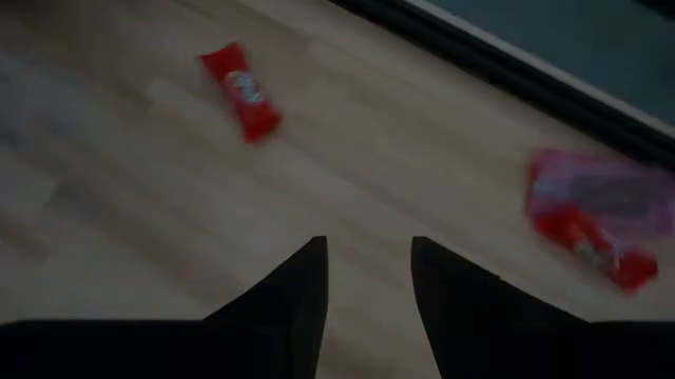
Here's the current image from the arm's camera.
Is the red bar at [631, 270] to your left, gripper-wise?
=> no
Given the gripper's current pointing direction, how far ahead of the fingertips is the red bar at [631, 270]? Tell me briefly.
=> Roughly 12.1 centimetres.
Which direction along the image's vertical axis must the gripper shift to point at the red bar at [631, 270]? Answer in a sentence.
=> It has to go down to point at the red bar at [631, 270].
